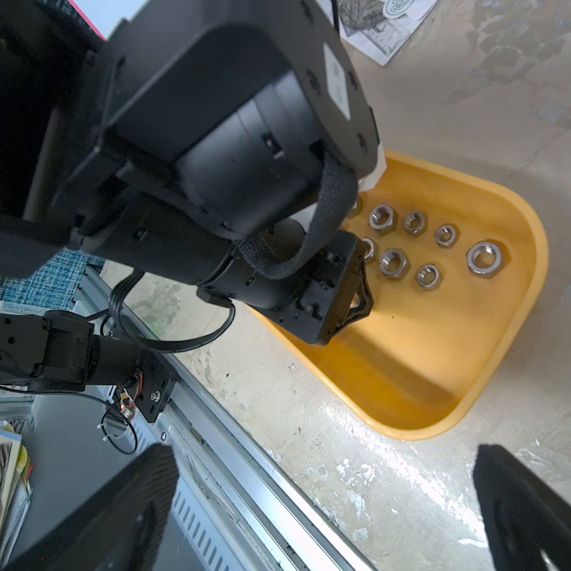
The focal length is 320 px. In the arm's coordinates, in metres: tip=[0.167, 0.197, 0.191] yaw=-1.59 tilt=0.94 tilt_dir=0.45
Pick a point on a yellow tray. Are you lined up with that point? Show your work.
Yellow tray: pixel (407, 365)
Spot straight below the gripper: (430, 438)
Gap right in the picture ≈ -0.031 m
Gap up in the picture ≈ 0.046 m
Picture right, in the arm's axes = (cos(yaw), sin(yaw)) = (cos(-1.59), sin(-1.59)) = (-0.019, -1.000)
Picture up, in the arm's axes = (-sin(yaw), cos(yaw)) = (1.000, -0.019)
Move = gap right × picture right + gap up × picture up = -0.031 × (-0.019, -1.000) + 0.046 × (1.000, -0.019) = (0.047, 0.030) m
New position = tip + move = (0.167, 0.197) + (0.047, 0.030) = (0.214, 0.227) m
Length of the move = √(0.047² + 0.030²) = 0.056 m
Lined up (within 0.02 m)? 0.056 ≥ 0.02, so no
